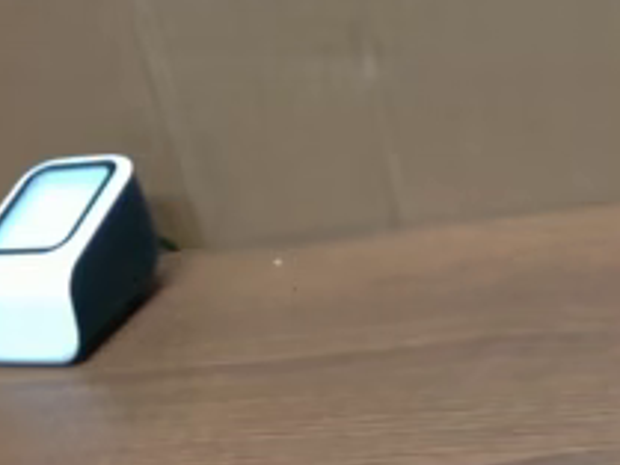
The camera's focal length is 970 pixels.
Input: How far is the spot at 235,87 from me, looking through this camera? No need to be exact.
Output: About 65 cm.
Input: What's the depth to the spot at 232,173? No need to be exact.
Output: Somewhere near 68 cm.
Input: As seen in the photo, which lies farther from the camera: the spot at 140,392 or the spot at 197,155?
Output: The spot at 197,155.
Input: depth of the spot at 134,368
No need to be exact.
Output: Looks like 56 cm.
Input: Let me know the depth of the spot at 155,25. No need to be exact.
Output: 65 cm from the camera.
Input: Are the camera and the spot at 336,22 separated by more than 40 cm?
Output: Yes
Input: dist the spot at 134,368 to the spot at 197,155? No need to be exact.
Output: Best guess: 18 cm.
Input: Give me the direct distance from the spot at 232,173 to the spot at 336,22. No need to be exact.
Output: Roughly 13 cm in a straight line.
